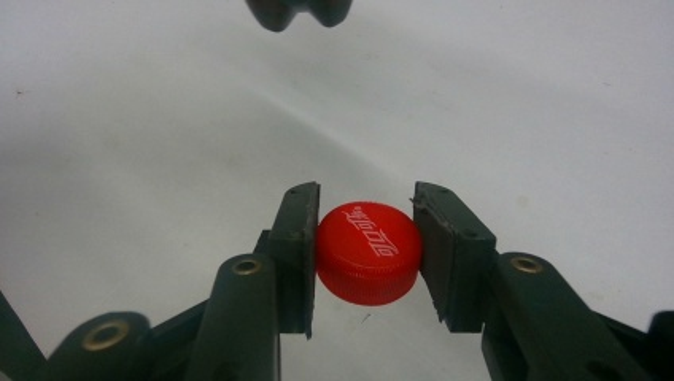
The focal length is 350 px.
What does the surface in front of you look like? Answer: It is a plain, smooth, whitish-grey surface with a few small specks and marks.
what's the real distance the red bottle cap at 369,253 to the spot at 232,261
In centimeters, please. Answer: 3.3
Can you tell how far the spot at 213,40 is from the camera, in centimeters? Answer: 29.4
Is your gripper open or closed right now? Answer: Closed around an object
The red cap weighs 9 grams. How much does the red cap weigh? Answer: The red cap weighs 9 grams.
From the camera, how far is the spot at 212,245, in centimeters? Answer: 19.9
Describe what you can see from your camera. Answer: A red bottle cap with white lettering on top is held between the two dark jaws of my gripper. Behind it is a plain whitish-grey surface with a few small marks, and part of a dark object shows at the top edge of the view.
